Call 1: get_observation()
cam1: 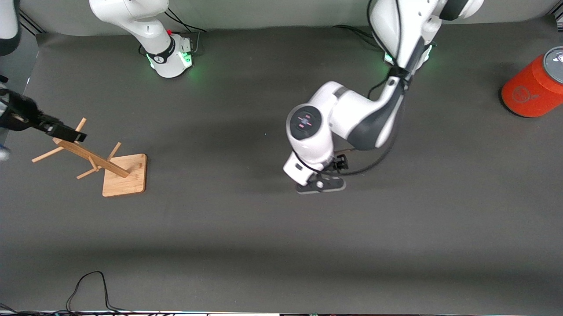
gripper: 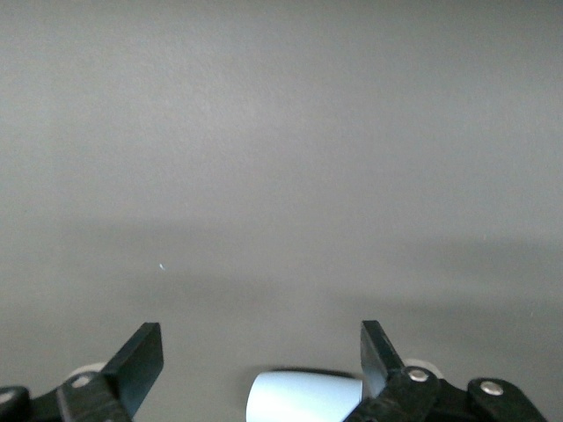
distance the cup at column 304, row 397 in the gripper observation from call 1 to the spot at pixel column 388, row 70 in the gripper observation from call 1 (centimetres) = 31.7
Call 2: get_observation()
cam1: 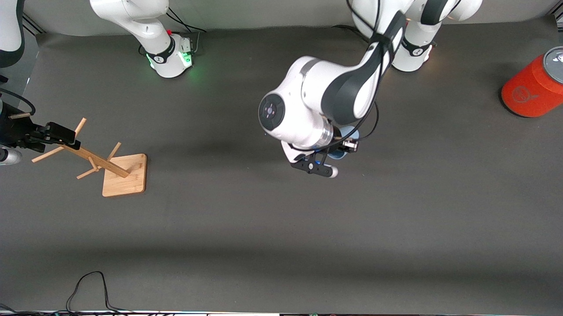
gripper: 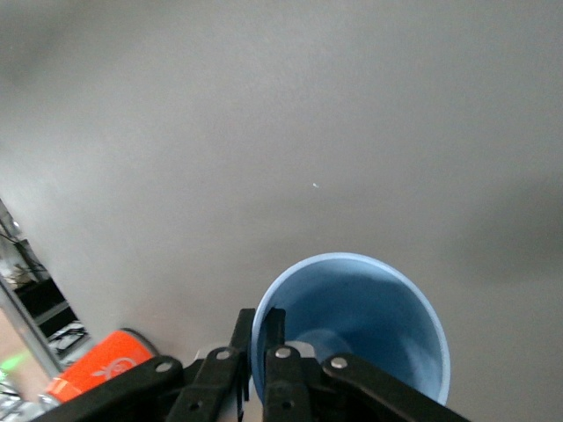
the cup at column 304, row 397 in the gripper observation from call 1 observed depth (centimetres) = 32.4
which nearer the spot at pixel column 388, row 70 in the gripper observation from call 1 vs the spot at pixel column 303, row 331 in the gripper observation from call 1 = spot at pixel column 388, row 70 in the gripper observation from call 1
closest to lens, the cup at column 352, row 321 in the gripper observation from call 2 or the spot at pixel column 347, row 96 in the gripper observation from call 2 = cup at column 352, row 321 in the gripper observation from call 2
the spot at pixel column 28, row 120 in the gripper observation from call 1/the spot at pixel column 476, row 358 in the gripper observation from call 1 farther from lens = spot at pixel column 28, row 120 in the gripper observation from call 1
